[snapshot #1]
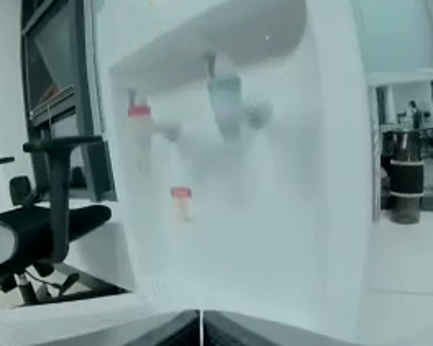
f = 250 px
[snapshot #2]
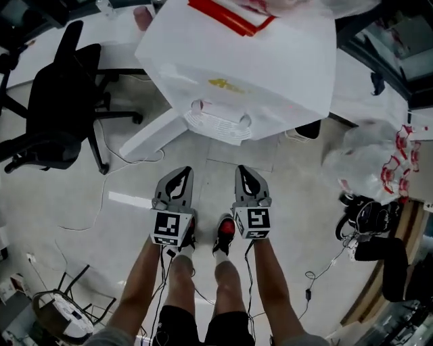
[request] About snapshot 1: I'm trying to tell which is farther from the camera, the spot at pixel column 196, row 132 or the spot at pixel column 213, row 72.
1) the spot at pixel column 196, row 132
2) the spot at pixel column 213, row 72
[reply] 1) the spot at pixel column 196, row 132
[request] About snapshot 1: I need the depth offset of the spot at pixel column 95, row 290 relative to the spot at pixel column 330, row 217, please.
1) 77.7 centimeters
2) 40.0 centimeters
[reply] 1) 77.7 centimeters
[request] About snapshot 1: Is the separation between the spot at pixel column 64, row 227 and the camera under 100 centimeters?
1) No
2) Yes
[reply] 2) Yes
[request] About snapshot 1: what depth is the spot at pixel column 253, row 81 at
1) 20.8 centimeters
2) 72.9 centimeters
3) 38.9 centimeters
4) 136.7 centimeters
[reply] 1) 20.8 centimeters
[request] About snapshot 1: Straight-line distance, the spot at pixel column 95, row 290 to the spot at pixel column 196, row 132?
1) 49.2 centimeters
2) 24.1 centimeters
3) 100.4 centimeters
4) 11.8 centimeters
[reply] 3) 100.4 centimeters
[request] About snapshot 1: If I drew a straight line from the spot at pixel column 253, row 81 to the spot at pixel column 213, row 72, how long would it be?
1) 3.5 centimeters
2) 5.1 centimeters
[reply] 2) 5.1 centimeters
